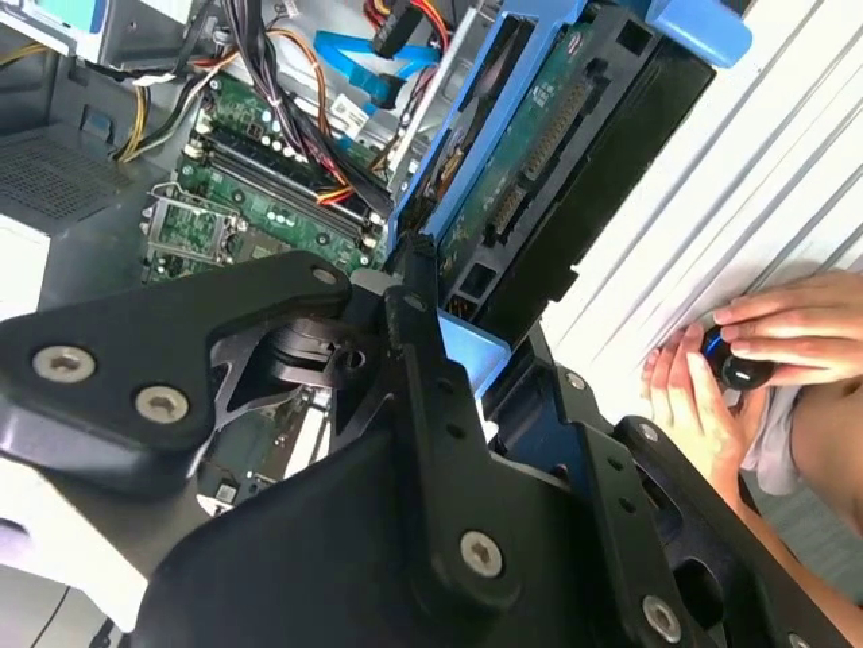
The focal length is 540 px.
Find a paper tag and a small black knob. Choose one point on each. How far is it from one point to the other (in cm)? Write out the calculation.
Paper tag: pixel (343, 108), depth ≈ 35.8 cm
Small black knob: pixel (738, 374), depth ≈ 45.5 cm
Gap across the image ≈ 37.3 cm
Depth gap = 45.5 - 35.8 = 9.7 cm
Straight-line distance = sqrt(gap across the image^2 + depth gap^2) = sqrt(37.3^2 + 9.7^2) = 38.5 cm
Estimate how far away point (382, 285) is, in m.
0.12
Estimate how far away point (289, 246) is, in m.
0.45
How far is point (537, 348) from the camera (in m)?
0.13
